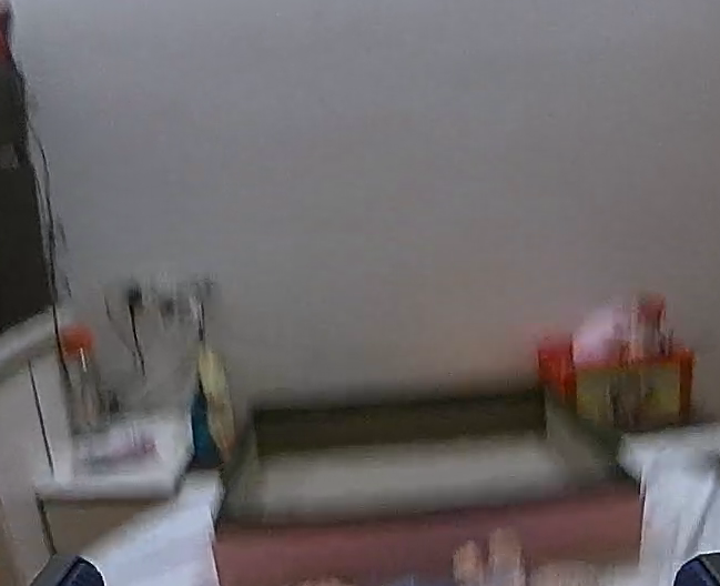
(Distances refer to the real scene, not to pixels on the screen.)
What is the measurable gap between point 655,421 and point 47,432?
1.312 metres

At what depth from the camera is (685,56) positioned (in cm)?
149.0

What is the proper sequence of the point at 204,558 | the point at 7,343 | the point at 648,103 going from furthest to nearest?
the point at 648,103 → the point at 7,343 → the point at 204,558

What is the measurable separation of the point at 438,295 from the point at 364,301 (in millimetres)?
170

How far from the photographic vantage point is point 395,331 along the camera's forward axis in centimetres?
157.0

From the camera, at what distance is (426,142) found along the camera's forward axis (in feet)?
4.958

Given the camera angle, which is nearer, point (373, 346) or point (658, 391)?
point (658, 391)

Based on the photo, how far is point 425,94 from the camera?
58.86 inches

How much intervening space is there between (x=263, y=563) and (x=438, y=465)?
22.2cm

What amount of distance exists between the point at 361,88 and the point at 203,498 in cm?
114.7

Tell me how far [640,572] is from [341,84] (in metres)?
1.299

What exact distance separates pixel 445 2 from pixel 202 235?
76.9 cm

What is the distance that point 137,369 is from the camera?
154.9cm

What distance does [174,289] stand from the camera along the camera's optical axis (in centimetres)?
152.9

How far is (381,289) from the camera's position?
1.557m

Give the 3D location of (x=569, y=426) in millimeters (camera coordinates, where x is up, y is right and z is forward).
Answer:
(-111, 177, 551)

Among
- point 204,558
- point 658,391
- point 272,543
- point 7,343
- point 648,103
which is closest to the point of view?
point 272,543

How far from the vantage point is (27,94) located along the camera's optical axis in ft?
4.815

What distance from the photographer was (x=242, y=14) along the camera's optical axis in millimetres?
1458

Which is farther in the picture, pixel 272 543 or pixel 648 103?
pixel 648 103

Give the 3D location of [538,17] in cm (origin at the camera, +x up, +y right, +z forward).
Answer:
(65.2, 40.8, 147.3)

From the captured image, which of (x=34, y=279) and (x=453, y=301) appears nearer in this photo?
(x=34, y=279)

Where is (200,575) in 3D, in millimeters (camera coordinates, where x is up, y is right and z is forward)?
(-187, -109, 421)
